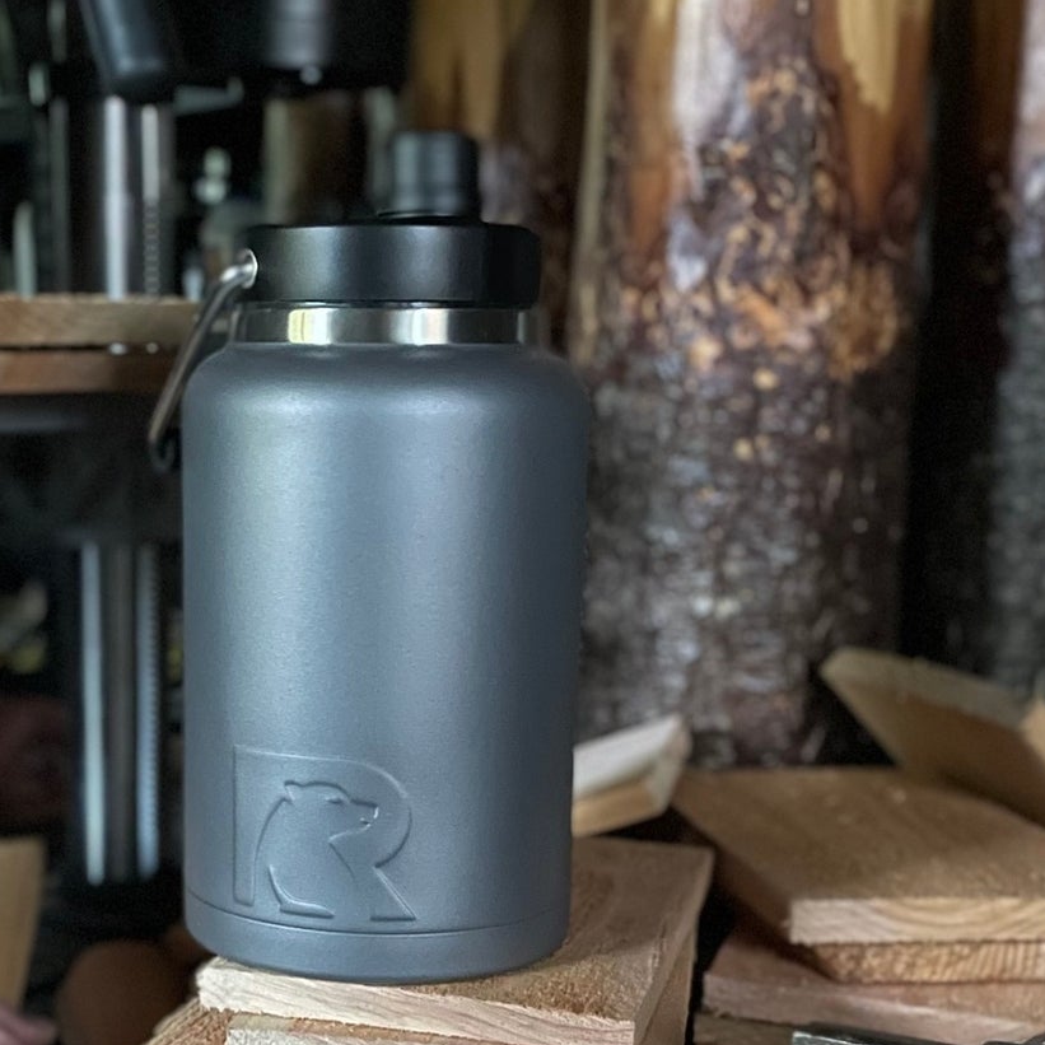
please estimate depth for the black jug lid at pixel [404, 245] about 84.4 centimeters
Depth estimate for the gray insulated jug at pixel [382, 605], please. about 84.6 centimeters
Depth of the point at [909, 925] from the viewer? about 104.7 centimeters
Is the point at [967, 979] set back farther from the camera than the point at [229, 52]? no
